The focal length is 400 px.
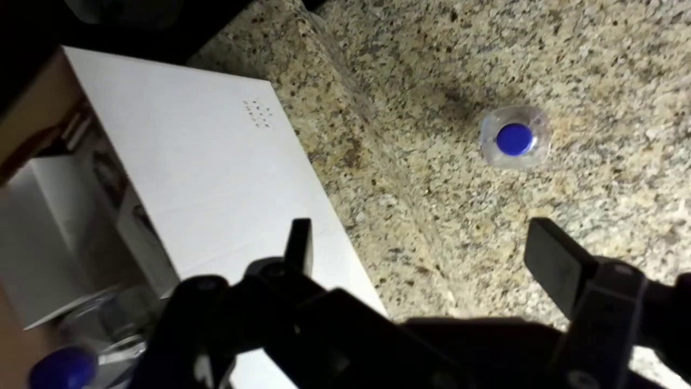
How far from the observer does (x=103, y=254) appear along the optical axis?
0.40 metres

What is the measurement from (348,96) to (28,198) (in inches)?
13.74

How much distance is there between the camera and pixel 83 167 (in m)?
0.35

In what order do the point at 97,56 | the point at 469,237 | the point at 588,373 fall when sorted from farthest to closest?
the point at 469,237, the point at 97,56, the point at 588,373

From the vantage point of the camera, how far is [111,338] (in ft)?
0.97

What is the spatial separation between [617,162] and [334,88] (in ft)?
1.15

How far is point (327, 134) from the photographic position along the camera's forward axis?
1.611 feet

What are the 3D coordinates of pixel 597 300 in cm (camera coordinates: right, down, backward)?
(6.1, 2.5, -9.6)

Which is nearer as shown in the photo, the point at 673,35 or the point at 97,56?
the point at 97,56

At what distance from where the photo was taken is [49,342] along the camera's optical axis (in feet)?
1.50

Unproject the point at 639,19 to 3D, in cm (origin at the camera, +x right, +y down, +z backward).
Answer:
(32.6, -19.6, -44.1)

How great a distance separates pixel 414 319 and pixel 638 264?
0.51 m

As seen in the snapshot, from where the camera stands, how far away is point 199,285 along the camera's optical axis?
0.346ft

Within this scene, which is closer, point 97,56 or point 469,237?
point 97,56

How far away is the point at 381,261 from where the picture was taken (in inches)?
19.32

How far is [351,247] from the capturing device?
0.50 meters

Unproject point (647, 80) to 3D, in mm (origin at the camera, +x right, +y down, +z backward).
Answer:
(339, -130, -448)

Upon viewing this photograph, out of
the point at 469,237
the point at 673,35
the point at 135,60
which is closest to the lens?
the point at 135,60

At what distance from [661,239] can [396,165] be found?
12.99 inches

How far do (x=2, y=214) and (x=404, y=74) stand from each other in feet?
1.63

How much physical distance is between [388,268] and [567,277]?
363 mm

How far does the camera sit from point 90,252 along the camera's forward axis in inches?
15.32

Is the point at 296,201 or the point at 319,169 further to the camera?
the point at 319,169
